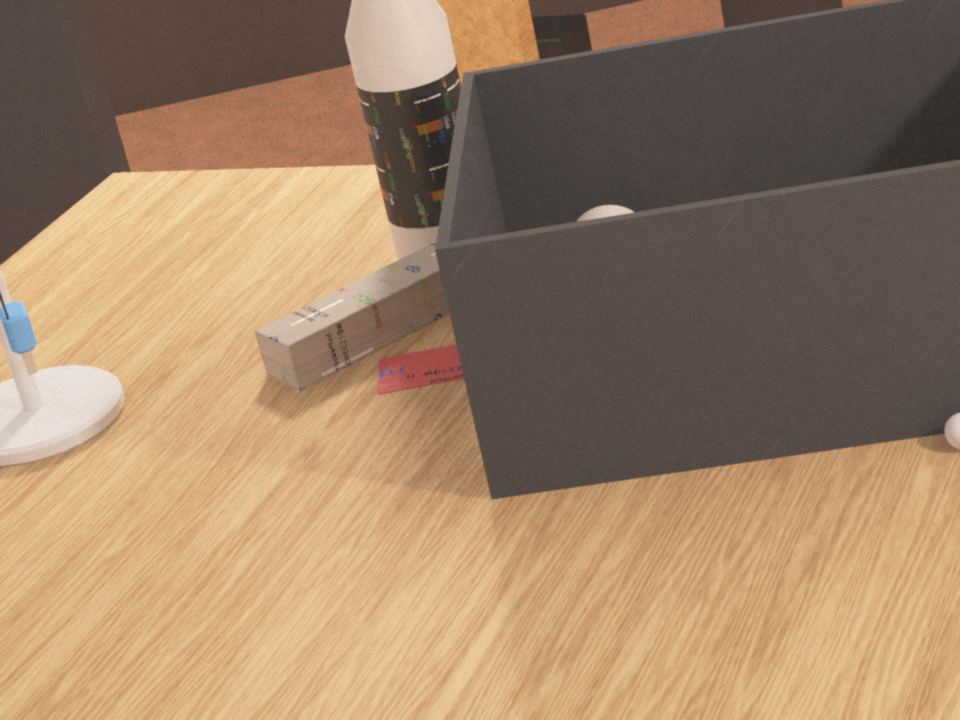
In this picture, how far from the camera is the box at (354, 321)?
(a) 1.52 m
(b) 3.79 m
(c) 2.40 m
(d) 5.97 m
(a) 1.52 m
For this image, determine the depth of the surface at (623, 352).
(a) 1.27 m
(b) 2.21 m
(a) 1.27 m
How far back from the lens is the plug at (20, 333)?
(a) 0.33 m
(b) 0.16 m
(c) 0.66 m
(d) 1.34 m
(d) 1.34 m
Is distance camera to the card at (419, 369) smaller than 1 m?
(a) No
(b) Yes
(a) No
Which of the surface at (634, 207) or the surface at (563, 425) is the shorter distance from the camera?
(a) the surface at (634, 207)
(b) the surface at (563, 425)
(b) the surface at (563, 425)
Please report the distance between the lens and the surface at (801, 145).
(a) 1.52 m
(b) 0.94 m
(a) 1.52 m
